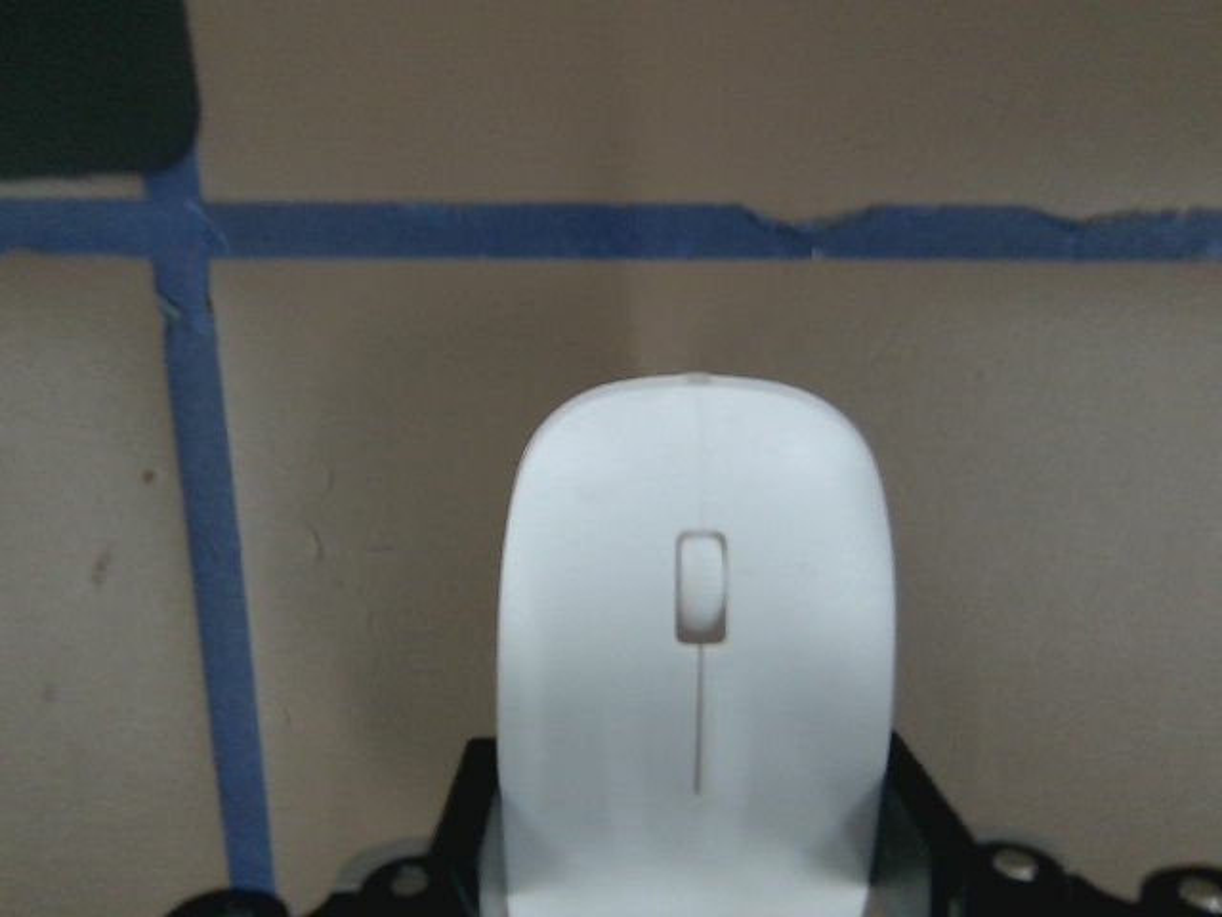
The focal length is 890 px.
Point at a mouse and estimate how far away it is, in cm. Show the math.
Position in the image: (697, 629)
Opposite edges: (499, 645), (892, 645)
Size in the image = 892 - 499 = 393 px
True size ≈ 6.0 cm
Distance = focal length · true size / size in the image = 890 · 6.0 / 393 = 13.6 cm
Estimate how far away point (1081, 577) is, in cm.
18.2
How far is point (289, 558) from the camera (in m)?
0.174
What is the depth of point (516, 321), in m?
0.165
